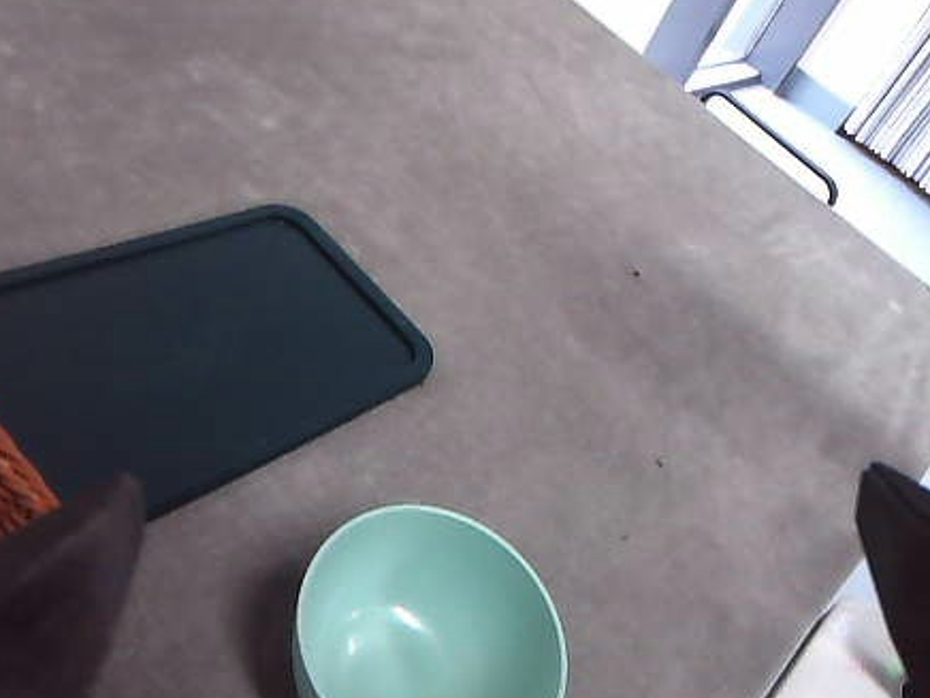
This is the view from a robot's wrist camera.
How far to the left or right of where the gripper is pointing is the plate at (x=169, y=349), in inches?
Left by 7 inches.
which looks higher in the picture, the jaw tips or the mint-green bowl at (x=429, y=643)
In the picture, the jaw tips appear higher than the mint-green bowl at (x=429, y=643).
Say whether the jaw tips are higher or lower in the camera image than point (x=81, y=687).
The jaw tips are higher in the camera image.
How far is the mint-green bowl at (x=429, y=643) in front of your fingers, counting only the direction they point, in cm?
26 centimeters.
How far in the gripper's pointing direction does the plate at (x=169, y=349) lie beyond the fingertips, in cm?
37 centimeters.
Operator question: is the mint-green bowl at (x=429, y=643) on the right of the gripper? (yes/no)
No.
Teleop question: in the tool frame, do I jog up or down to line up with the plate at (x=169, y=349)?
Go down.
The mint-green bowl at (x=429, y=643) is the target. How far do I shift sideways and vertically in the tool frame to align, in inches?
Left by 1 inch and down by 10 inches.
